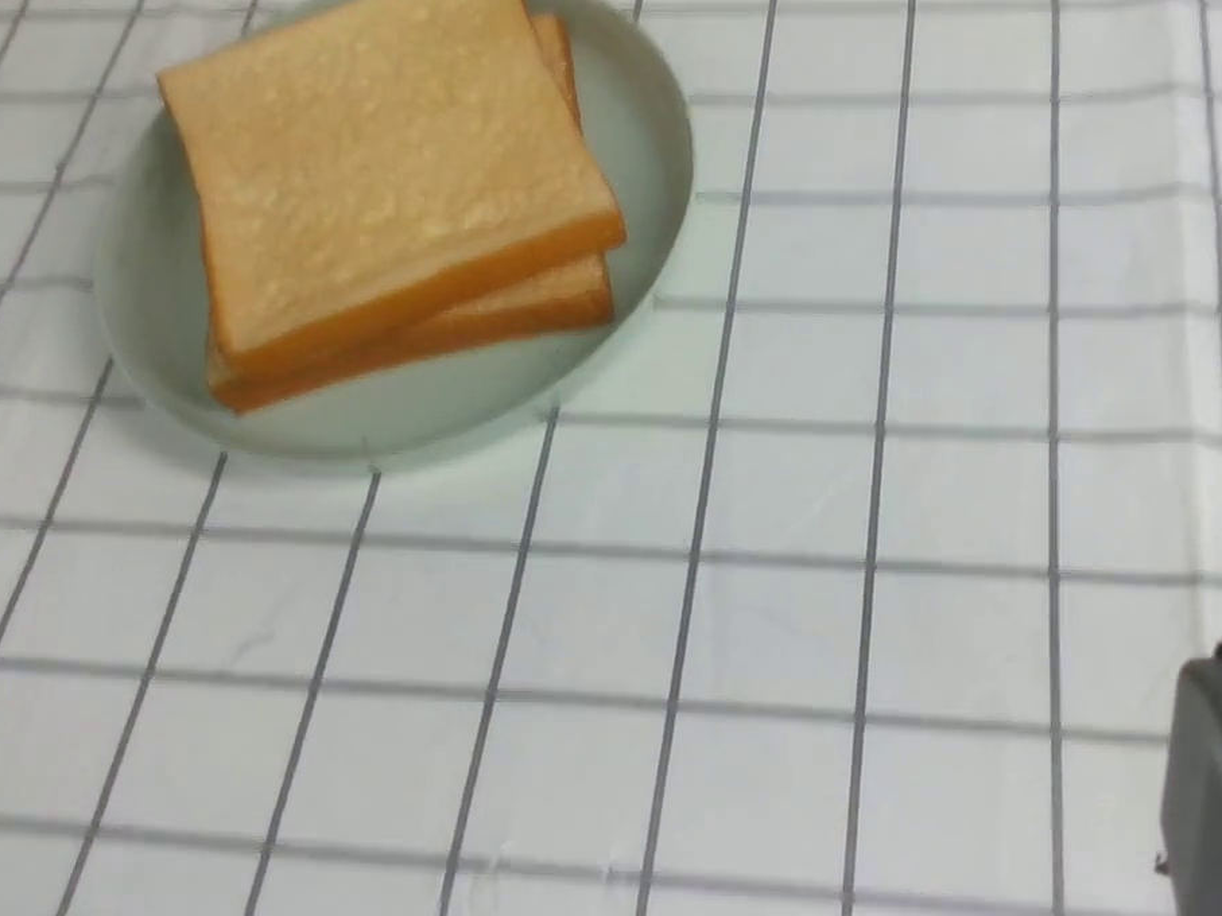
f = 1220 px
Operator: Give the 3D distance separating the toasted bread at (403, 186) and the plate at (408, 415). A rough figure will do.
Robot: 66 mm
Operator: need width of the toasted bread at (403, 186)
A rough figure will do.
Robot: 111 mm
